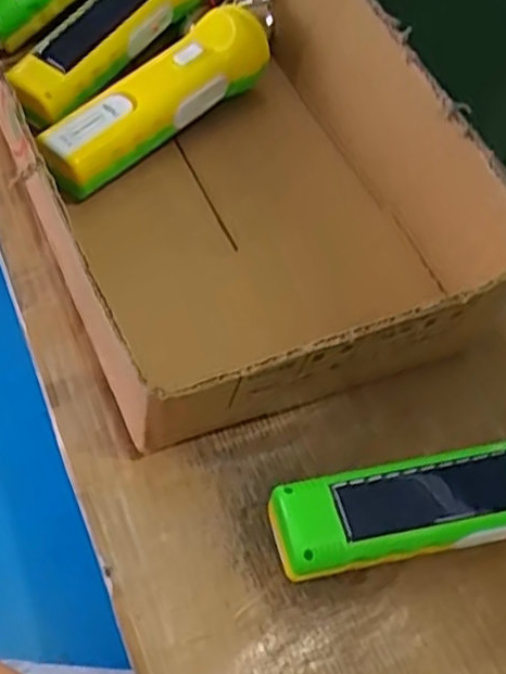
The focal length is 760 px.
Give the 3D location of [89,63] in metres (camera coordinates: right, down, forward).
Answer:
(-0.104, -0.173, 0.484)

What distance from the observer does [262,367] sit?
1.117ft

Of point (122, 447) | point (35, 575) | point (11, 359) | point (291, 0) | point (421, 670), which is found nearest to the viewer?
point (421, 670)

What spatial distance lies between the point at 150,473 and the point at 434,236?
0.724 ft

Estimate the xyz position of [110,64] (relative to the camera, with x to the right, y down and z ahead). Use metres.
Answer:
(-0.095, -0.179, 0.505)

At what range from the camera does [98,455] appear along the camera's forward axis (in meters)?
0.38

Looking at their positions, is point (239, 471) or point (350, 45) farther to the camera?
point (350, 45)

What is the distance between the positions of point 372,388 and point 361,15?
0.744ft

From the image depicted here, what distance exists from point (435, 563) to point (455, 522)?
0.03 meters

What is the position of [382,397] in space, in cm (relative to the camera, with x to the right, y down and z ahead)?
(6.9, 3.4, 42.0)

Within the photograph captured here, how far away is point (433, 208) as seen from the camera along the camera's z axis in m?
0.46

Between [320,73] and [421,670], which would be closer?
[421,670]

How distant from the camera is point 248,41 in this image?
1.627 feet

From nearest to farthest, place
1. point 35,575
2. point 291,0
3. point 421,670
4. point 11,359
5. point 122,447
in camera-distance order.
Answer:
point 421,670 → point 122,447 → point 291,0 → point 11,359 → point 35,575

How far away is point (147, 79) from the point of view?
0.48 metres

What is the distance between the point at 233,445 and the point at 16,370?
3.792 ft

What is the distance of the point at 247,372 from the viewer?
0.34 metres

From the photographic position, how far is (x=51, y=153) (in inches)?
17.43

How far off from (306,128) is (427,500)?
0.28 metres

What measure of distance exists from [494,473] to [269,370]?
0.12m

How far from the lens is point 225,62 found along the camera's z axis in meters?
0.49

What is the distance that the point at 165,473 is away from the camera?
378 mm
